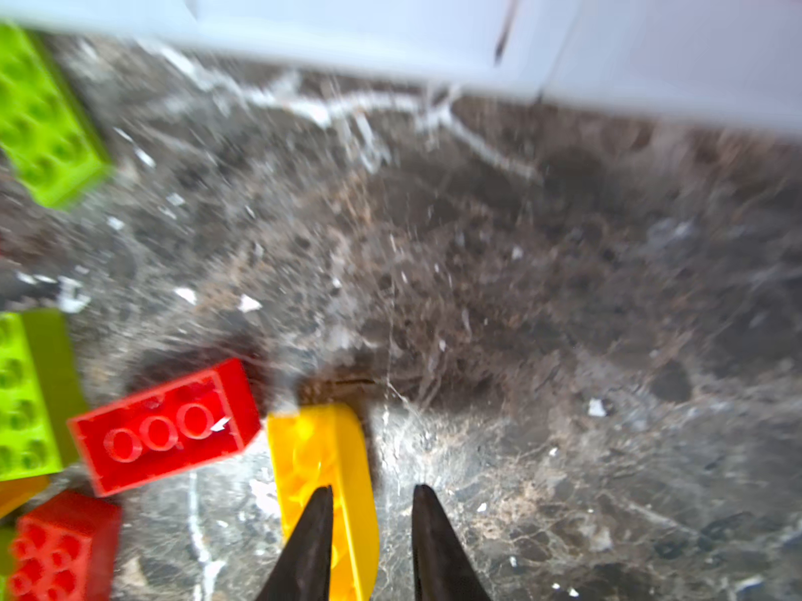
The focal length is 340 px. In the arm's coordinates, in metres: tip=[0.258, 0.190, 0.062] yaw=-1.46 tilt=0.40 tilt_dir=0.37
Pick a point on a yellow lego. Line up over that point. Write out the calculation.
Yellow lego: at (318, 447)
Where the gripper would land: (378, 426)
Offset right in the picture ≈ -0.021 m
Offset up in the picture ≈ 0.002 m
Picture right, in the arm's axes = (cos(yaw), sin(yaw)) = (cos(-1.46), sin(-1.46)) = (0.111, -0.994)
Picture up, in the arm's axes = (-sin(yaw), cos(yaw)) = (0.994, 0.111)
Move = offset right × picture right + offset up × picture up = -0.021 × (0.111, -0.994) + 0.002 × (0.994, 0.111) = (0.000, 0.021) m
Target = tip + move = (0.258, 0.190) + (0.000, 0.021) = (0.258, 0.211) m
Distance to move = √(0.000² + 0.021²) = 0.021 m
Lined up to begin with (within 0.02 m)? 0.021 ≥ 0.02, so no
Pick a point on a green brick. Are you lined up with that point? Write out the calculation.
Green brick: at (20, 94)
Where the gripper would land: (378, 426)
Offset right in the picture ≈ -0.138 m
Offset up in the picture ≈ 0.125 m
Picture right, in the arm's axes = (cos(yaw), sin(yaw)) = (cos(-1.46), sin(-1.46)) = (0.111, -0.994)
Picture up, in the arm's axes = (-sin(yaw), cos(yaw)) = (0.994, 0.111)
Move = offset right × picture right + offset up × picture up = -0.138 × (0.111, -0.994) + 0.125 × (0.994, 0.111) = (0.109, 0.151) m
Target = tip + move = (0.258, 0.190) + (0.109, 0.151) = (0.367, 0.341) m
Distance to move = √(0.109² + 0.151²) = 0.186 m
Lined up (within 0.02 m)? 0.186 ≥ 0.02, so no
